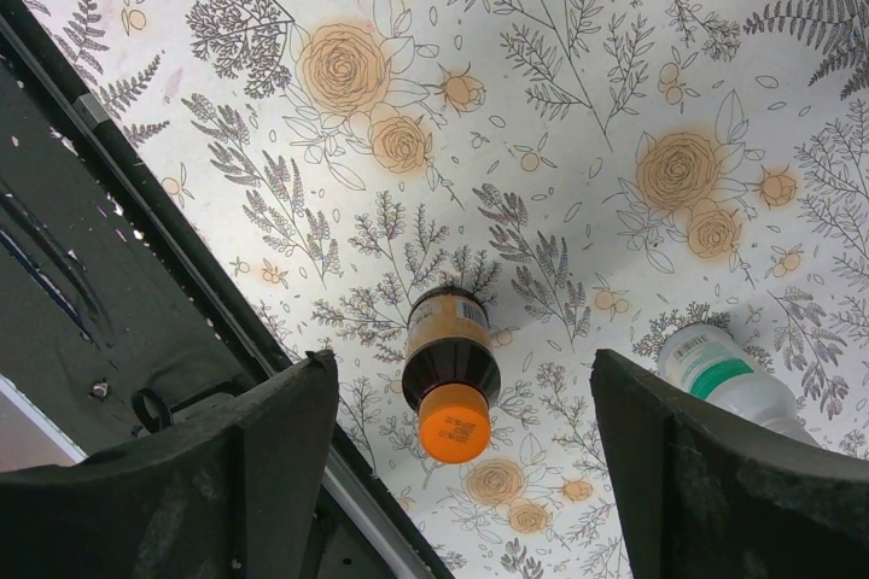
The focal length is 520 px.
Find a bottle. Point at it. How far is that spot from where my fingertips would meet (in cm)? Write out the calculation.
Where the fingertips would meet: at (464, 359), depth ≈ 14.9 cm
Bottle: at (449, 376), depth ≈ 21.6 cm
Forward = object depth - fingertip depth = 21.6 - 14.9 = 6.7 cm
Right of the fingertips ≈ -0.6 cm
Down from the fingertips ≈ 1.5 cm
Distance = √(forward² + right² + down²) = √(6.7² + (-0.6)² + 1.5²) = 6.9 cm
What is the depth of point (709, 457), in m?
0.077
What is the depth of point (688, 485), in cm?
8.4
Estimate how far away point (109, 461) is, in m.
0.071
